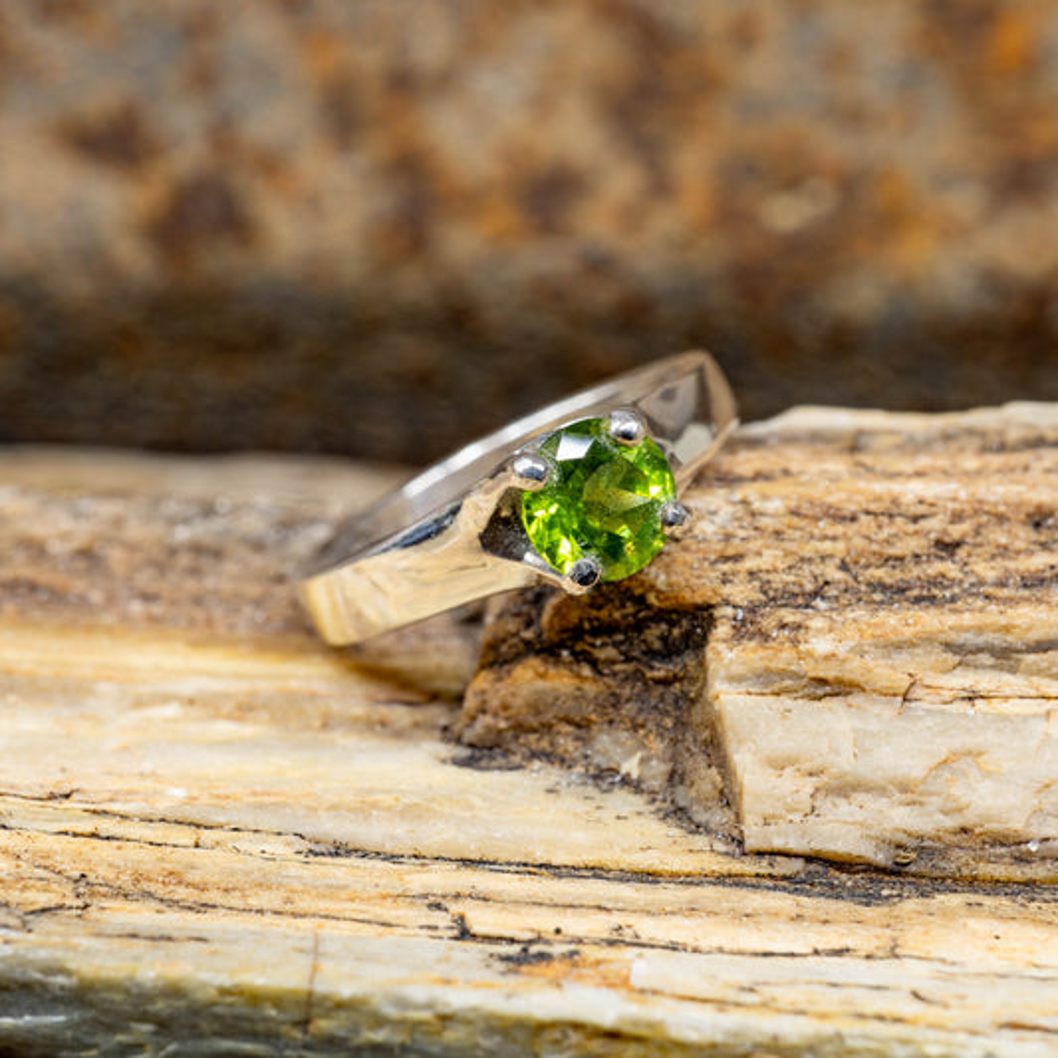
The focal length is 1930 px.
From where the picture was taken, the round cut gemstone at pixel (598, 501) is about 79 mm away.
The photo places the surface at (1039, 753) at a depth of 75 mm.
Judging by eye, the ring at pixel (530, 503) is 79 mm from the camera.
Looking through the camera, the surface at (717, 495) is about 83 mm away.
